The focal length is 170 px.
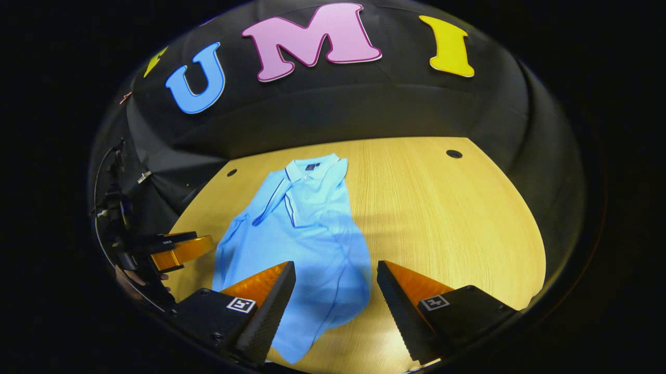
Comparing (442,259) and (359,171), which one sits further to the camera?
(359,171)

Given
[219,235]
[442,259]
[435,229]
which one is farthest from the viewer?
[219,235]

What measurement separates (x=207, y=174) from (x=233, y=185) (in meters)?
0.394

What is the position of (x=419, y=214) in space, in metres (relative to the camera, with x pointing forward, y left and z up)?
(0.279, -0.159, -0.050)

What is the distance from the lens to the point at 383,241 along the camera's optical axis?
0.256m

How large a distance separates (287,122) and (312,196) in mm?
362

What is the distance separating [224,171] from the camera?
0.678m

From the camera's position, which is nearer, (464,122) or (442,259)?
(442,259)

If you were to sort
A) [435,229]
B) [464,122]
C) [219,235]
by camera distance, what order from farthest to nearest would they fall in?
[464,122]
[219,235]
[435,229]

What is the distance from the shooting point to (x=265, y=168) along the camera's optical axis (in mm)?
574

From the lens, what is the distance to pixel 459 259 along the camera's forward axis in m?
0.185

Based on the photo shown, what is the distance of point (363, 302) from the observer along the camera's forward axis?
180 mm

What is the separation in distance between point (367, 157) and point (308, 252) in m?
0.351

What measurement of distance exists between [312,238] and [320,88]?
1.561 ft

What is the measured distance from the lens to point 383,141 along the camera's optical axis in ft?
1.807

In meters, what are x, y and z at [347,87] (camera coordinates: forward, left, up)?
(0.412, -0.042, 0.359)

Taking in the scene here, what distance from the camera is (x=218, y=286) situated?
0.720 ft

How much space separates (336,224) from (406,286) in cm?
21.4

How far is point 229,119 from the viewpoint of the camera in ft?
1.666

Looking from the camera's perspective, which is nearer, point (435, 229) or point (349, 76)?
point (435, 229)

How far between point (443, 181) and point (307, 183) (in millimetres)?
335

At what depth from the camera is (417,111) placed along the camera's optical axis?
44.8 cm

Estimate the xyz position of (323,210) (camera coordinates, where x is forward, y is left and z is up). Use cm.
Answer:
(33.0, 2.1, -4.4)
